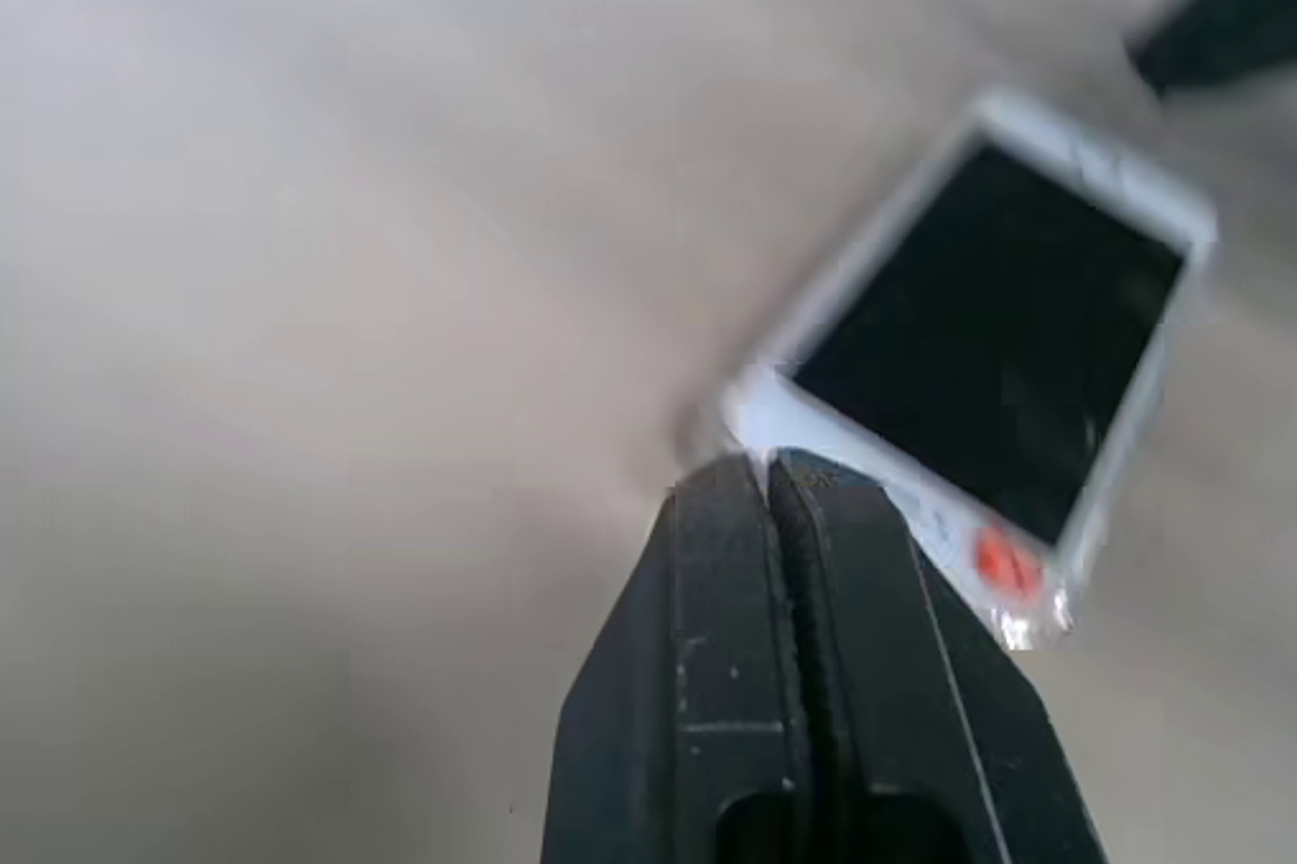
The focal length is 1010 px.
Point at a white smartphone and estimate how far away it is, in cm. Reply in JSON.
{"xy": [1035, 202], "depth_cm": 20.0}
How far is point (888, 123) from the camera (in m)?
0.207
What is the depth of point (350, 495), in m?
0.128
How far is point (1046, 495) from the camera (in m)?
0.157
